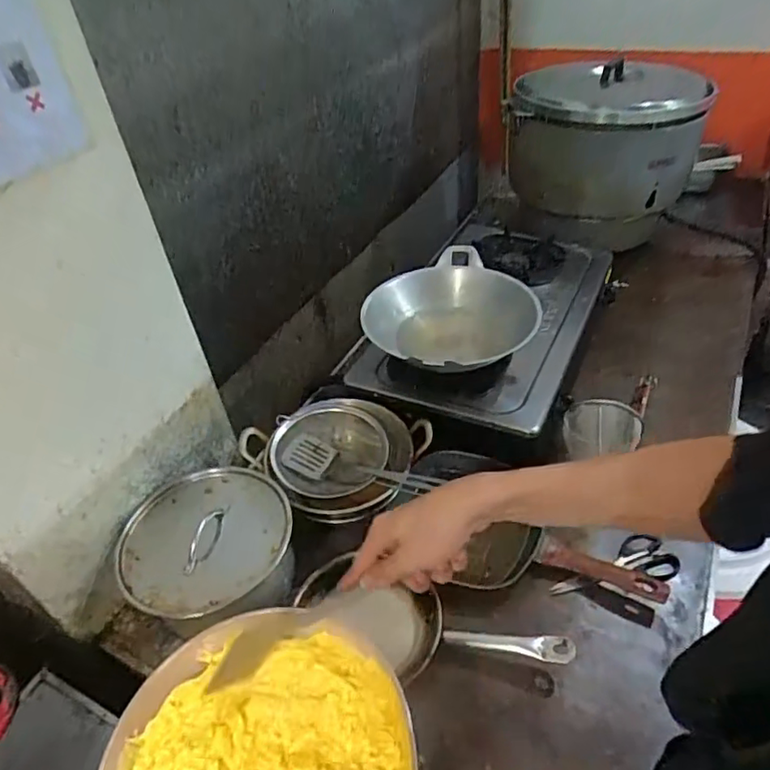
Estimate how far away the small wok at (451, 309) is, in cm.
110.1
